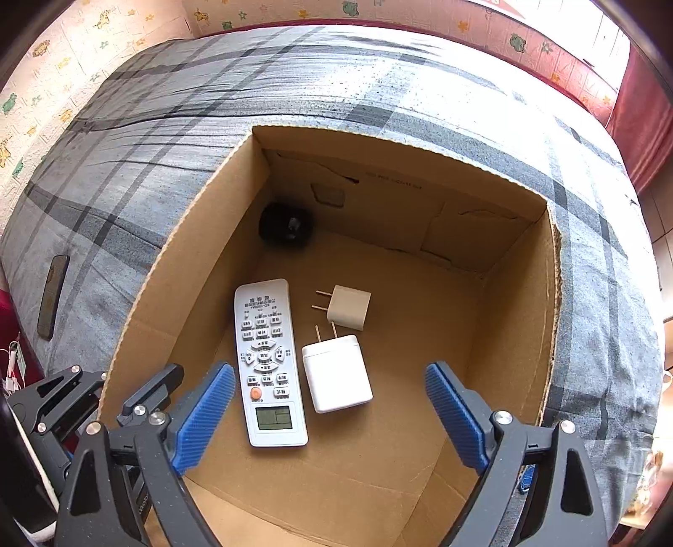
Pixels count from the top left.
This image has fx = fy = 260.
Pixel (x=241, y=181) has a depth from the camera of 16.7 centimetres.
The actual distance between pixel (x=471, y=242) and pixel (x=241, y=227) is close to 18.6 centimetres.
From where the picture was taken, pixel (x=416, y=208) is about 17.9 centimetres away.
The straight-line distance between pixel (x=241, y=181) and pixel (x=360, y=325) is 13.7 centimetres.
